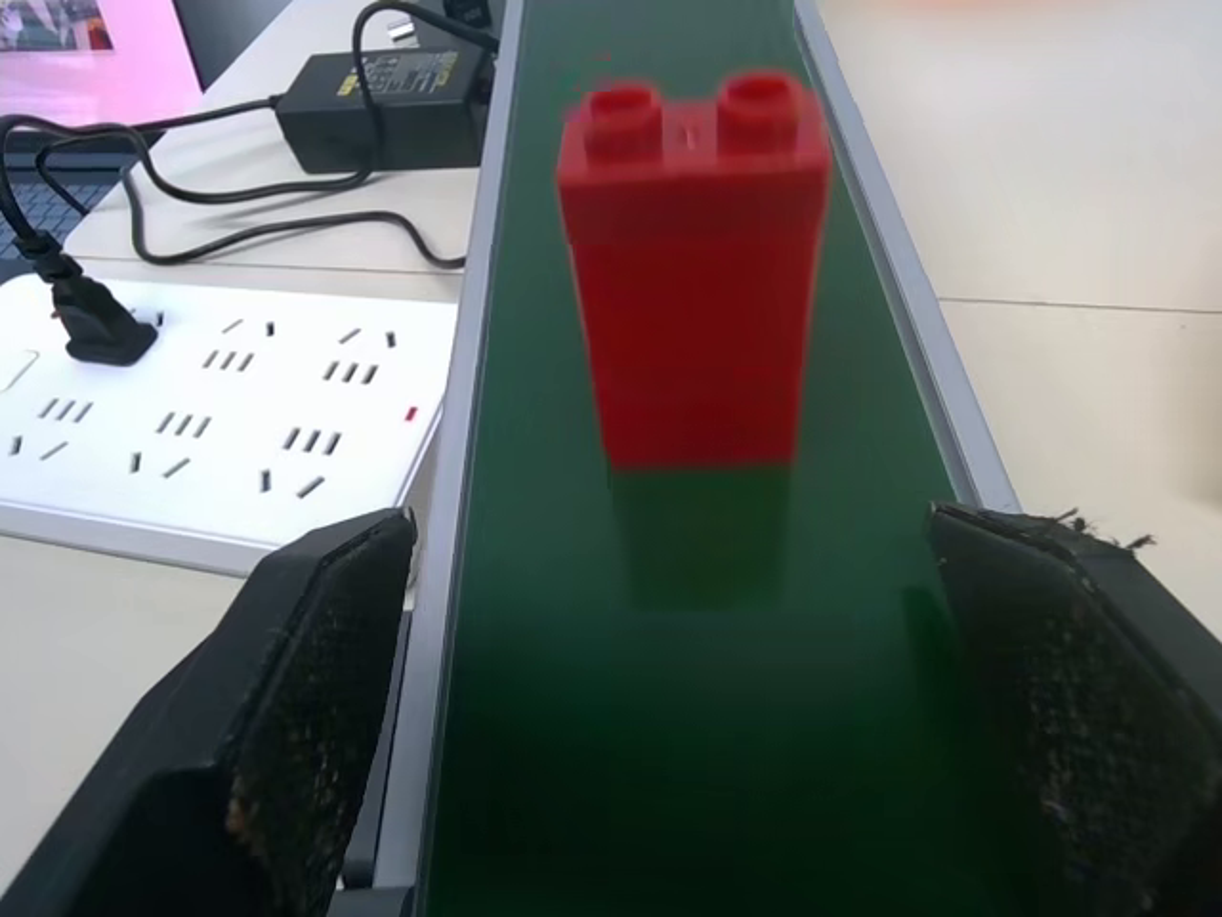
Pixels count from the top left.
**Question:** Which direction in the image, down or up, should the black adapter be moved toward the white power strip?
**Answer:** down

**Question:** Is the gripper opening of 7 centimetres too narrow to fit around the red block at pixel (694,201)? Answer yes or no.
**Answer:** no

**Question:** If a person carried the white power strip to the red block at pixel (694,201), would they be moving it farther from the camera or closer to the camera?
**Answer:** closer

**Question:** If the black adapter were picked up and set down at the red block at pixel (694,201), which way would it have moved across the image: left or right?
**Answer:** right

